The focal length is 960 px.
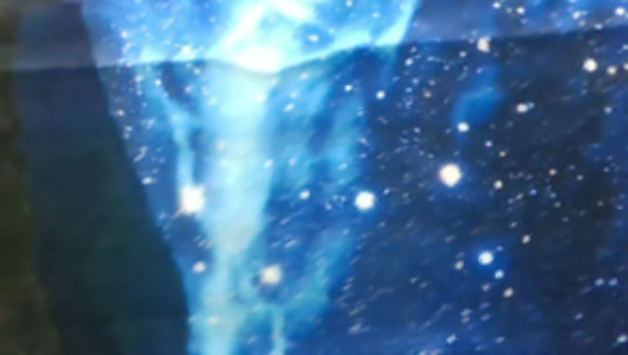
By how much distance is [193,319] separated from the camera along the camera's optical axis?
47.1 cm

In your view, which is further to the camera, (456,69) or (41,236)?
(41,236)

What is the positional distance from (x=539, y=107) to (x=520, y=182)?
0.115 feet

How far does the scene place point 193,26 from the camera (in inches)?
17.83

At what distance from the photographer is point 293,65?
0.45 metres

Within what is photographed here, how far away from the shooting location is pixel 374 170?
0.45 m

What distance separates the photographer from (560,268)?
17.48 inches

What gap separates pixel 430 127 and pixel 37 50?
192mm

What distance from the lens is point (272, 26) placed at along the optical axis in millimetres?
448

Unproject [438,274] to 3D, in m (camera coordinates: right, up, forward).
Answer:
(0.058, -0.045, 0.453)

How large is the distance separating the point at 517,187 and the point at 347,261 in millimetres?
87

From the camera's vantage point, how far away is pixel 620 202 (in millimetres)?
437

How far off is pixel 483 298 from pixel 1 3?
0.27 m

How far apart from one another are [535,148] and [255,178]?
0.429ft

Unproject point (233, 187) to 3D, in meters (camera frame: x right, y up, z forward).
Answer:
(-0.038, -0.005, 0.460)

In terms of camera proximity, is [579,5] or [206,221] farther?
[206,221]

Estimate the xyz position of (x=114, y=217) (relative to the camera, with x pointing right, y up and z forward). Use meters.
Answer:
(-0.097, -0.019, 0.470)

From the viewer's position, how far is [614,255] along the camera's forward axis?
0.44 metres

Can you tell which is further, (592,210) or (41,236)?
(41,236)

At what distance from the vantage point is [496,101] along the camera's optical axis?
17.26 inches

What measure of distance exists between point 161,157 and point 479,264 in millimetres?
159
